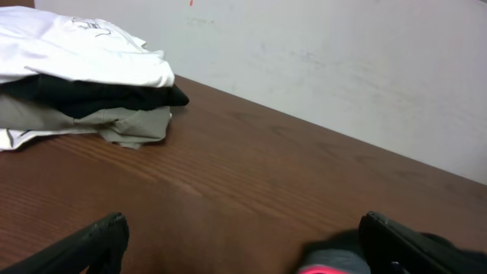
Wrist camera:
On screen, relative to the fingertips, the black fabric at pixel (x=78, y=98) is higher.
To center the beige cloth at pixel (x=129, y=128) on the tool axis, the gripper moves 6 inches left and 2 inches down.
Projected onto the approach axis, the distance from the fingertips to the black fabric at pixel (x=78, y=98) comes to 8 inches.
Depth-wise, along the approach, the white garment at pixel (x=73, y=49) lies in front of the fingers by 9 inches.
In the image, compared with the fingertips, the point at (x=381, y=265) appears lower.
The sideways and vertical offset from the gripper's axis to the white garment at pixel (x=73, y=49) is 8 inches left and 2 inches up.
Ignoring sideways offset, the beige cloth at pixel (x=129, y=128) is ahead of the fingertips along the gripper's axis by 9 inches.
